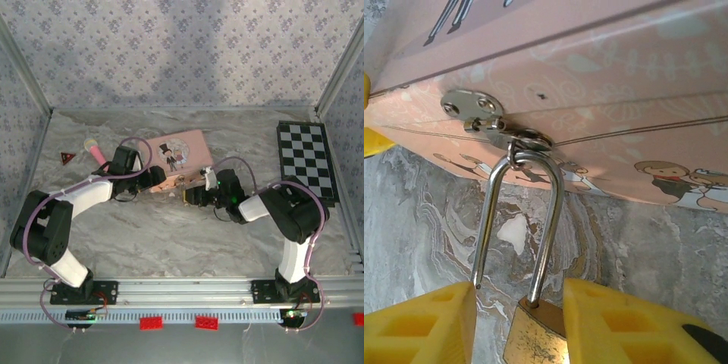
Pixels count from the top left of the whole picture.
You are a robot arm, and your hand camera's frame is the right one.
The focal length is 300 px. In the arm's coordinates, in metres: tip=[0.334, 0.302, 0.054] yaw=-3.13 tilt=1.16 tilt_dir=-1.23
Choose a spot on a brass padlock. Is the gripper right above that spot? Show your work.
Brass padlock: pixel (535, 333)
Going straight down, the gripper lands at: (550, 303)
Error right in the picture ≈ -0.006 m
Error up in the picture ≈ -0.009 m
Picture right, in the arm's axes = (cos(yaw), sin(yaw)) = (cos(-3.13), sin(-3.13)) = (-1.000, -0.012)
Picture up, in the arm's axes = (-sin(yaw), cos(yaw)) = (0.012, -1.000)
Move = error right * picture right + error up * picture up = -0.006 * (-1.000, -0.012) + (-0.009) * (0.012, -1.000) = (0.006, 0.009) m
Target = tip + move = (0.334, 0.302) + (0.006, 0.009) = (0.340, 0.311) m
Length of the move = sqrt(0.006^2 + 0.009^2) = 0.011 m
Lined up (within 0.02 m)? 0.011 < 0.02, so yes
